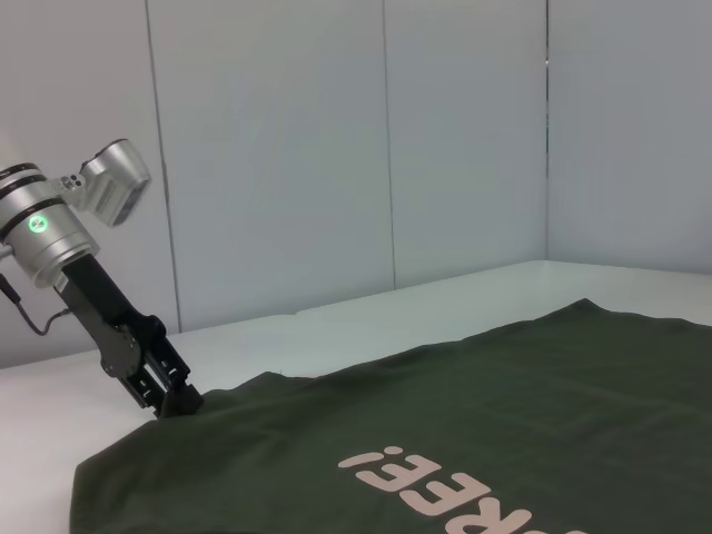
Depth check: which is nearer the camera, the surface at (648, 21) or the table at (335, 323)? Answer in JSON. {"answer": "table at (335, 323)"}
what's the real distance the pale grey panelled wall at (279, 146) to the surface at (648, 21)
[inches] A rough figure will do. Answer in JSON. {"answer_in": 26}
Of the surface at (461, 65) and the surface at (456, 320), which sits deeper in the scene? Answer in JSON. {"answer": "surface at (461, 65)"}
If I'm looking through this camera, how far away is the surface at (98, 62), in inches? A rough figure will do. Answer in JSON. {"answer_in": 33}
